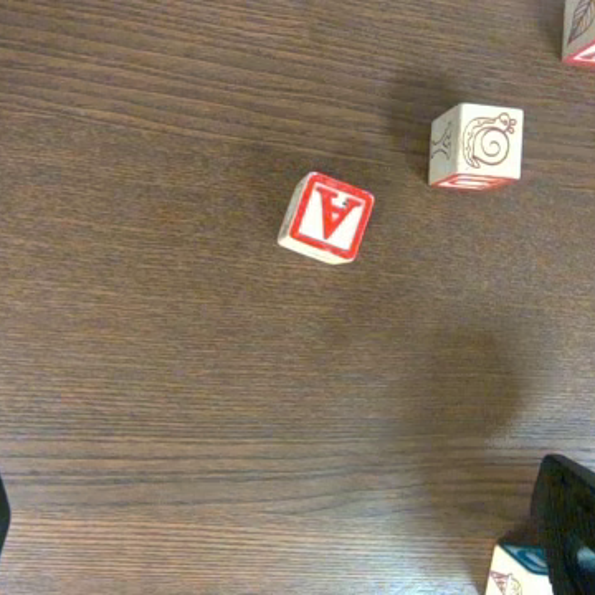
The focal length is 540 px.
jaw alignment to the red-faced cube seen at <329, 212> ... right 24 mm and up 6 mm
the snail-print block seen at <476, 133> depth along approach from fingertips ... 170 mm
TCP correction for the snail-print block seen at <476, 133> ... right 89 mm and up 34 mm
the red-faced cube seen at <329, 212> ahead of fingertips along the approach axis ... 146 mm
